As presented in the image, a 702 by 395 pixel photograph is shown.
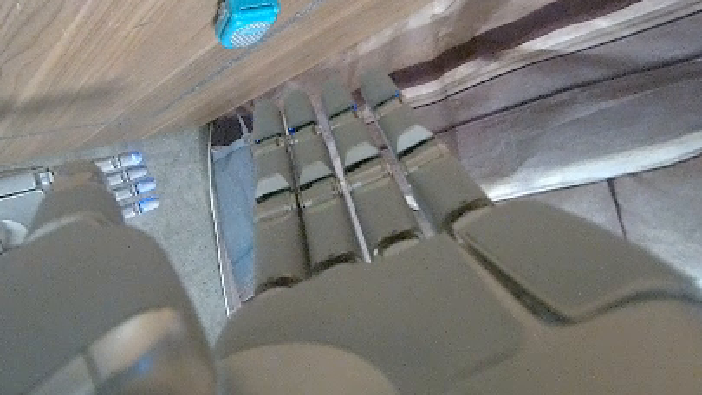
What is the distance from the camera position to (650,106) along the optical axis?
0.525 metres

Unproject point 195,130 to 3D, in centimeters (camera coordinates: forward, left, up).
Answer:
(107.3, 45.4, 17.9)

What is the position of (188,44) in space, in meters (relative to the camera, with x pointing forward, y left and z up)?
(0.443, 0.198, 0.171)

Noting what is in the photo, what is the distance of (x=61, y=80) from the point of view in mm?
415

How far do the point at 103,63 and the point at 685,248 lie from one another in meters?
0.723

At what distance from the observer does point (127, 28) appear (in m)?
0.349

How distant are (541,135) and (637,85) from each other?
0.388ft

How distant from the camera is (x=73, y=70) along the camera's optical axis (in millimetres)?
398

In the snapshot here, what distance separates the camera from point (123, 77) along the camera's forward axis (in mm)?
479

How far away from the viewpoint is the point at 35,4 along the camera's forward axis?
260mm

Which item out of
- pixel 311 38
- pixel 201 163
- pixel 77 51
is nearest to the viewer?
pixel 77 51

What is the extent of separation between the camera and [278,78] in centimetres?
79.6

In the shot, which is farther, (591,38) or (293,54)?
(293,54)

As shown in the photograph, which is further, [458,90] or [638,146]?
[458,90]

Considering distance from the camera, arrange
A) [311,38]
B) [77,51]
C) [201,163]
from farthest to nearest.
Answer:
[201,163] > [311,38] > [77,51]

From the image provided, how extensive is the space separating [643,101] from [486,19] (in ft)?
0.732

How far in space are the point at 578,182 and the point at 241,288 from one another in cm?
82.6

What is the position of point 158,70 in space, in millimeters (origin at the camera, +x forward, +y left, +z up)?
(498, 264, 161)

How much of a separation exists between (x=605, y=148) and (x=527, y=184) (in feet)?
0.328

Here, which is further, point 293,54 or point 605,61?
point 293,54

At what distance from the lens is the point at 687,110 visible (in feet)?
1.685

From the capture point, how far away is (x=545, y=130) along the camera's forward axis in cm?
57.1

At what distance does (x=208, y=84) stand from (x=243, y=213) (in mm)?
423
